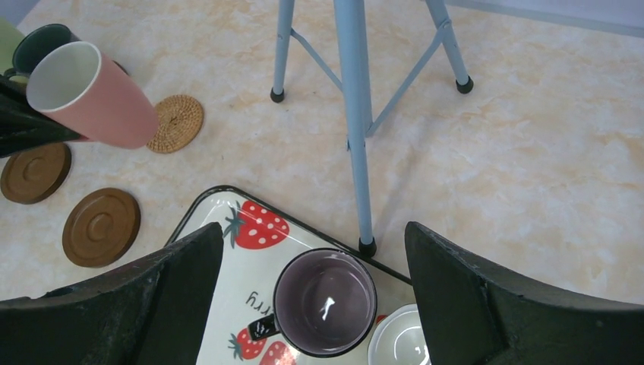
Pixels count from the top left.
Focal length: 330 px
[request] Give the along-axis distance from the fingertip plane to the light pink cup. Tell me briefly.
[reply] About 17.4 cm, forward only.
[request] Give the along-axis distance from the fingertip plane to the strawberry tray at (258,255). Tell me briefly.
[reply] About 10.8 cm, forward only.
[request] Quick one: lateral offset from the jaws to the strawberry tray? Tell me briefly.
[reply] For the strawberry tray: 7.2 cm to the left.
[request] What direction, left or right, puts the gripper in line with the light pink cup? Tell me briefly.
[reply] Easy: left.
